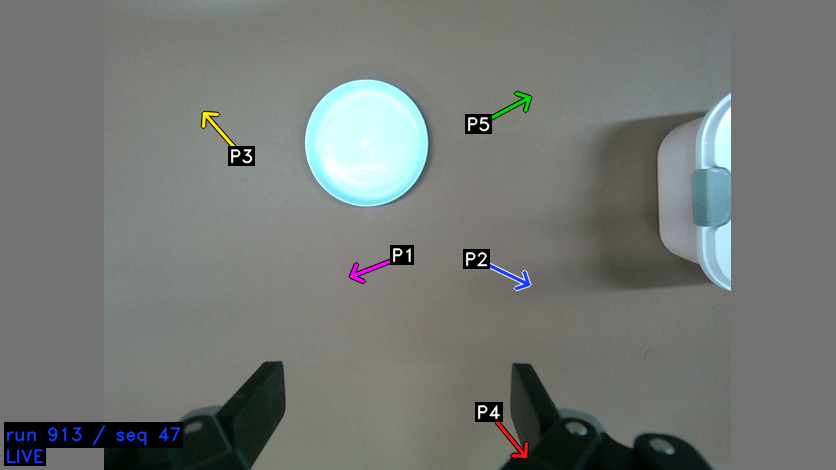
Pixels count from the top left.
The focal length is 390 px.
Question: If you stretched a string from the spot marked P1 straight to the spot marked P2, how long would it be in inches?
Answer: Between the spot marked P1 and the spot marked P2, the distance is 11.1 inches.

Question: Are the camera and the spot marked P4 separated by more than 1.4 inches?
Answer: yes

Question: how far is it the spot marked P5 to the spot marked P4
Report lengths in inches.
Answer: Going straight from the spot marked P5 to the spot marked P4 covers 22.3 inches.

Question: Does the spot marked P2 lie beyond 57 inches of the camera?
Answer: no

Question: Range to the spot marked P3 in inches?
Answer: Judging by eye, the spot marked P3 is 23.9 inches from the camera.

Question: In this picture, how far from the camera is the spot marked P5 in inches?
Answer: The camera sees the spot marked P5 at a depth of 22.5 inches.

